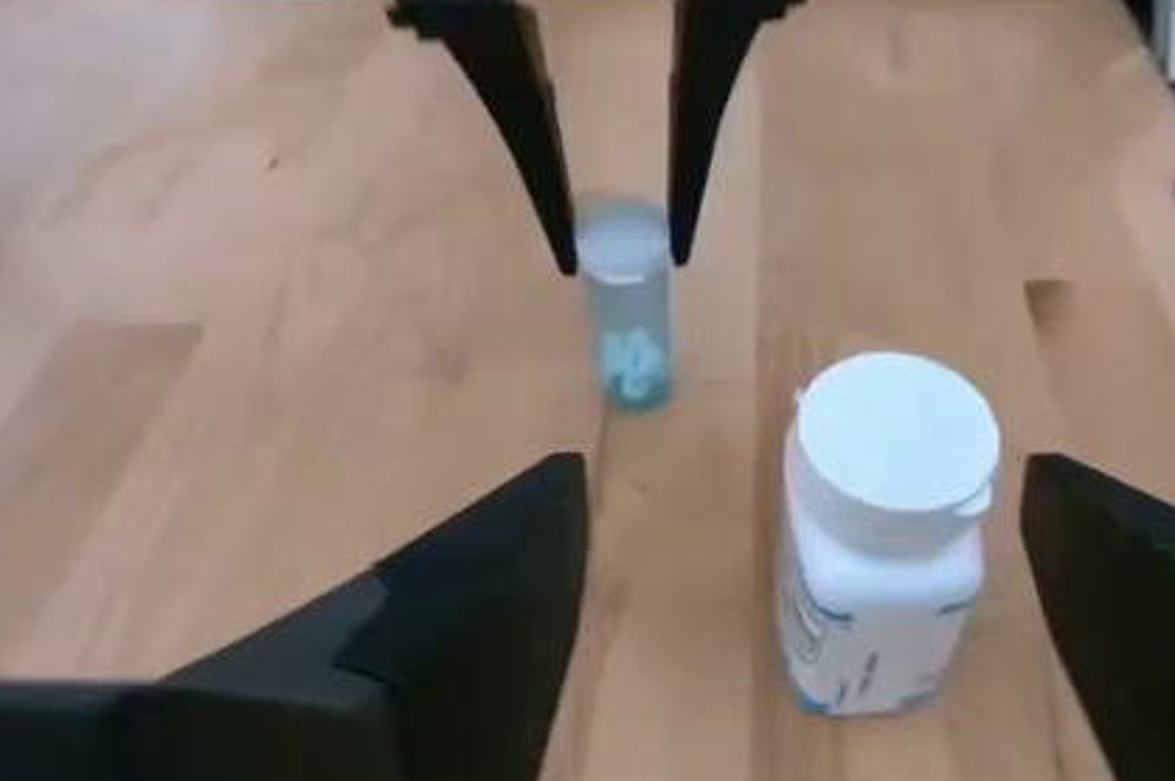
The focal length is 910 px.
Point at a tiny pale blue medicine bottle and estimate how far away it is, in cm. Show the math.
Location: (628, 268)
Endpoints: (588, 308), (669, 298)
Size in pixels = sqrt((669 - 588)^2 + (308 - 298)^2) = 82 px
Real size: about 2.2 cm
Distance from the camera = focal length * real size / size in pixels = 910 * 2.2 / 82 = 24.4 cm
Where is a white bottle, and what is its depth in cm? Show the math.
Location: (889, 464)
Endpoints: (782, 529), (979, 542)
Size in pixels = sqrt((979 - 782)^2 + (542 - 529)^2) = 197 px
Real size: about 3.9 cm
Distance from the camera = focal length * real size / size in pixels = 910 * 3.9 / 197 = 18.0 cm
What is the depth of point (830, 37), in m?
0.441
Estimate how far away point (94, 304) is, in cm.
31.5
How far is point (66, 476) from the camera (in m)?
0.265
